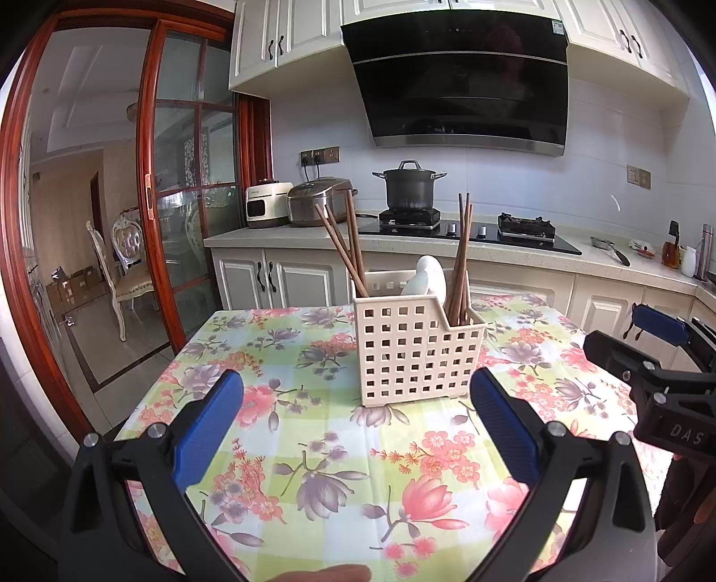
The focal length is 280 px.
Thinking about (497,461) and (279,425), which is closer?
(497,461)

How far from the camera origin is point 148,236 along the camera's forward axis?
39.77 inches

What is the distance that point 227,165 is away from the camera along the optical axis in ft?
4.683

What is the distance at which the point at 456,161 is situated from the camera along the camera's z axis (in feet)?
3.803

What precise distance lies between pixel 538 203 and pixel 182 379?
1.457 m

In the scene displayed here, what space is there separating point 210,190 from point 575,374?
1736 mm

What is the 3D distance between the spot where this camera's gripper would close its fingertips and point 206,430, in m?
0.076

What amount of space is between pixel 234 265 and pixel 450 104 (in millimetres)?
1204

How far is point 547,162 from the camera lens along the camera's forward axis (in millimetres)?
959

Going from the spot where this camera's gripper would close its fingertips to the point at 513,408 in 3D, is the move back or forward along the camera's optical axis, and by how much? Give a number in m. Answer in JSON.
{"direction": "back", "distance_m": 0.053}

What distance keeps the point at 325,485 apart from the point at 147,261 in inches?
52.96

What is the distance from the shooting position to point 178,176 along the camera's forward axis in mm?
1131

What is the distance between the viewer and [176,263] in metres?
1.234

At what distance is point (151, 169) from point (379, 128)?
43.37 inches

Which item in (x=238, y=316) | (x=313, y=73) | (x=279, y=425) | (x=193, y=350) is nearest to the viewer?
(x=279, y=425)

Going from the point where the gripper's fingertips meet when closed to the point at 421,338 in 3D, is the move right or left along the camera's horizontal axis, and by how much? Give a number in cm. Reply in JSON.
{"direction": "right", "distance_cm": 6.9}

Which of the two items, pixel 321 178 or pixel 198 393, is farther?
pixel 321 178

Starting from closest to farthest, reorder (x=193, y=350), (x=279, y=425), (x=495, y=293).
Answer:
(x=279, y=425) < (x=193, y=350) < (x=495, y=293)

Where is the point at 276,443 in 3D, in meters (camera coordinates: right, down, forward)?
(-0.091, 0.168, 0.271)

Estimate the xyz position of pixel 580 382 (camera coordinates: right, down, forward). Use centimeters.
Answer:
(34.4, 13.4, 30.6)

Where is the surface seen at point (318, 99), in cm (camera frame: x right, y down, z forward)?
(-21.9, -112.6, 129.7)

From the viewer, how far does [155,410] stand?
29.5 cm

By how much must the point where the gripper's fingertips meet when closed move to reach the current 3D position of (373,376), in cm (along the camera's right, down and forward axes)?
(1.9, 5.7, 17.2)

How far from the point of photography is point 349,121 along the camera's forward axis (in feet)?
4.226

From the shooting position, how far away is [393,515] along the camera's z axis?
18.7 cm

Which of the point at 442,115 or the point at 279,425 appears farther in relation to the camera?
the point at 442,115

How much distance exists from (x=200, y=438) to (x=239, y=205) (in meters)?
1.766
